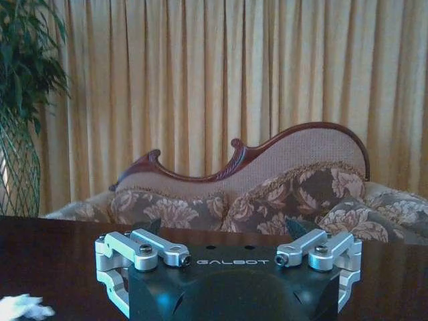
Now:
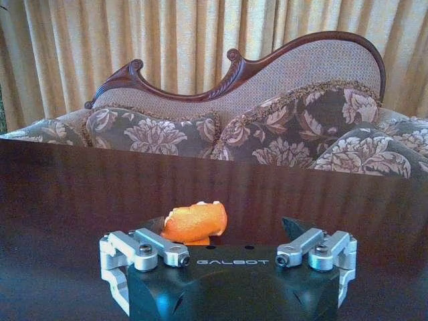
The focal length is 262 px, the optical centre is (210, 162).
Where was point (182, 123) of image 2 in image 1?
[194, 202]
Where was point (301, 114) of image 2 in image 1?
[297, 190]
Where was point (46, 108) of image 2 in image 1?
[73, 190]
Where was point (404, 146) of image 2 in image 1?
[381, 216]
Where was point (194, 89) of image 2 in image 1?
[204, 172]
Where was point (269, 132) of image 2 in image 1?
[270, 207]
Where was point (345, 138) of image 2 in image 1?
[334, 211]
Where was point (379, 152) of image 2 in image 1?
[361, 222]
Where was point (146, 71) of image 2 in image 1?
[162, 158]
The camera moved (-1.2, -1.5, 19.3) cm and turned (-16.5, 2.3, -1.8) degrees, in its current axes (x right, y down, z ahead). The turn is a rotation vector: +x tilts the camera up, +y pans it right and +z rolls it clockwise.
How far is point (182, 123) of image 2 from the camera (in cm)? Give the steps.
In image 1: (194, 202)
Lens distortion: small
With the camera's turn undone = (194, 202) rotated by (16.5, -2.3, 1.8) degrees = (183, 125)
Parallax in y = 125 - 123 = 2 px, too small to triangulate
Depth by eye ≈ 137.9 cm
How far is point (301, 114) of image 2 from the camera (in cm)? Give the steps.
In image 1: (297, 190)
Lens distortion: small
With the camera's turn undone = (297, 190) rotated by (16.5, -2.3, 1.8) degrees = (286, 117)
Parallax in x = 286 - 301 = -15 px
Pixels from centre = 286 - 210 = 76 px
Depth = (focal length * move right - pixels from centre * move ahead) / parallax = (262 * (-1.2) - 76 * 19.3) / (-15) = (-314.4 - 1466.8) / (-15) = -1781.2 / (-15) = 118.7 cm
